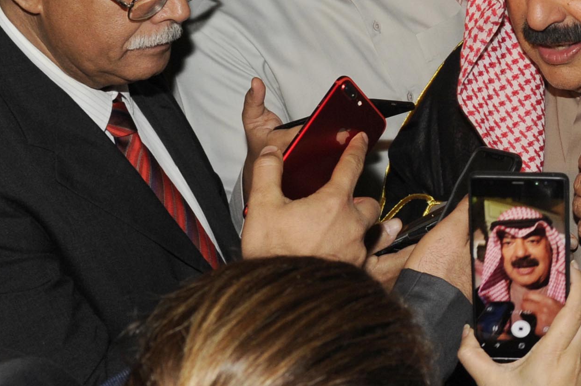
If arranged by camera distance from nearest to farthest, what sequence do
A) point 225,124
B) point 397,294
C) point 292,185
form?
point 397,294 → point 292,185 → point 225,124

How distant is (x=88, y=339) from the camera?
7.38ft

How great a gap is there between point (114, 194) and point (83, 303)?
0.25 m

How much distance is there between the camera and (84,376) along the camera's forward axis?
87.4 inches

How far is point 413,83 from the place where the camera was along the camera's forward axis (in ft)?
11.0

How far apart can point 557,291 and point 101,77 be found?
1140mm

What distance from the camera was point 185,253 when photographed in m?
2.44

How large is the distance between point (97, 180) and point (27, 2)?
0.41m

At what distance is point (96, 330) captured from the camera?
2271 millimetres

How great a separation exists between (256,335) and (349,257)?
34.2 inches

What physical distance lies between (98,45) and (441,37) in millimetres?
1339

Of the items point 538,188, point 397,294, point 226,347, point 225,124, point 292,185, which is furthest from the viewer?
point 225,124

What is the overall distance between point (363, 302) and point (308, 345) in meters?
0.11

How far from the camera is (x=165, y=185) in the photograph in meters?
2.55

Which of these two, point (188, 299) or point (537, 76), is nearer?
point (188, 299)

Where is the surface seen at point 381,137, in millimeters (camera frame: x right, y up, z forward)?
(268, 161, 3162)

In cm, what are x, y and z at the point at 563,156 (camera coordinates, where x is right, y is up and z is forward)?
(63, 8, 245)

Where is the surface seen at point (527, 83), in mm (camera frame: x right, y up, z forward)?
(546, 253, 2459)

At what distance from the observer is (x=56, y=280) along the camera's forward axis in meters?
2.28

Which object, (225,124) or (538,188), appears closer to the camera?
(538,188)

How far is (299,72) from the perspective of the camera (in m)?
3.29

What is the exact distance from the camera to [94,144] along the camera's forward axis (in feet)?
7.88

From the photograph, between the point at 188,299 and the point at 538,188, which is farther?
the point at 538,188
